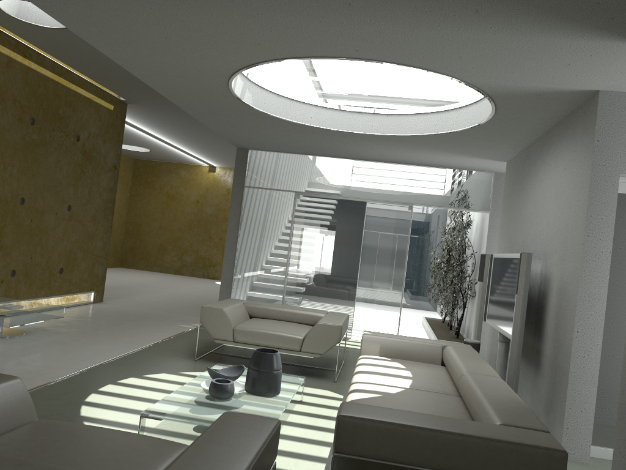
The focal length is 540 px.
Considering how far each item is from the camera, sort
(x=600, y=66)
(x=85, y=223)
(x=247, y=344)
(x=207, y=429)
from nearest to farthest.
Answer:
(x=207, y=429) → (x=600, y=66) → (x=247, y=344) → (x=85, y=223)

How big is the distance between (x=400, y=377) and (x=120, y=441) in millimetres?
2307

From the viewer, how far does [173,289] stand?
476 inches

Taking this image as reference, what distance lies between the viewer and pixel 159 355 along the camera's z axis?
5.64 meters

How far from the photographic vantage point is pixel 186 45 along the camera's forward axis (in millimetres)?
4066

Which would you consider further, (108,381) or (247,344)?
(247,344)

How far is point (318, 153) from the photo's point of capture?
26.7ft

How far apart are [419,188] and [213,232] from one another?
29.7 ft

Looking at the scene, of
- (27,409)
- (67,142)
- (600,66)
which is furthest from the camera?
(67,142)

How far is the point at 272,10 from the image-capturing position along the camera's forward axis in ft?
10.7

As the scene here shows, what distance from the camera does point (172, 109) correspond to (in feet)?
29.7

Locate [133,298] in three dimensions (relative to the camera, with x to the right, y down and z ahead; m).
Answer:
(-3.25, 1.15, 9.81)

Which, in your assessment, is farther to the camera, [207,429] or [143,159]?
[143,159]

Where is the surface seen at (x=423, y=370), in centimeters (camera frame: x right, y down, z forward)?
(89, 109, 437)

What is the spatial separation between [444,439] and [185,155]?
13.0 m

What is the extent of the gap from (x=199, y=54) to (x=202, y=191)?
39.3 ft

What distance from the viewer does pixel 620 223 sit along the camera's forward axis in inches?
161

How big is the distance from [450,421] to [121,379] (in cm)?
312

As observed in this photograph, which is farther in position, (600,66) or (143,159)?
(143,159)

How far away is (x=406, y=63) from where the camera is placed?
3.90 meters

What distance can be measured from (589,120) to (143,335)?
526cm

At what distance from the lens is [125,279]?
12.8 m

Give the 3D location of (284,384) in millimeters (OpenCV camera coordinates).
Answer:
(-227, 1189, 4330)
